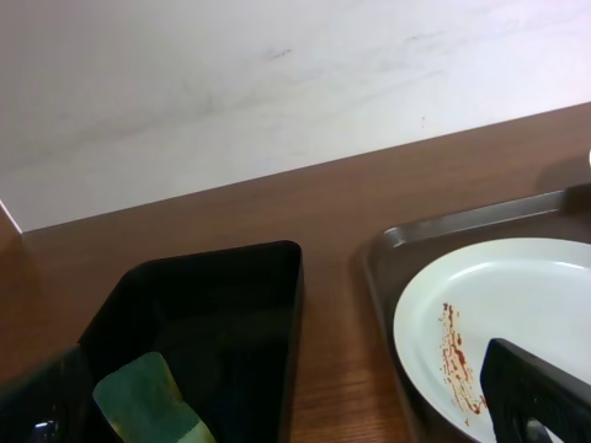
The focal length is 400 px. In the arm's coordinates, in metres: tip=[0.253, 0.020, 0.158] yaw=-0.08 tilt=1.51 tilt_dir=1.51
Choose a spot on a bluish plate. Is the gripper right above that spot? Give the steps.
Bluish plate: pixel (559, 320)
Going straight down, the gripper lands: below the picture
Gap right in the picture ≈ 0.153 m
Gap up in the picture ≈ 0.141 m
Picture right, in the arm's axes = (cos(yaw), sin(yaw)) = (cos(-0.08), sin(-0.08)) = (0.997, -0.080)
Picture up, in the arm's axes = (-sin(yaw), cos(yaw)) = (0.080, 0.997)
Move = gap right × picture right + gap up × picture up = 0.153 × (0.997, -0.080) + 0.141 × (0.080, 0.997) = (0.164, 0.128) m
New position = tip + move = (0.253, 0.020) + (0.164, 0.128) = (0.417, 0.148) m
Distance to move = √(0.164² + 0.128²) = 0.208 m
Lined up (within 0.02 m)? 0.208 ≥ 0.02, so no
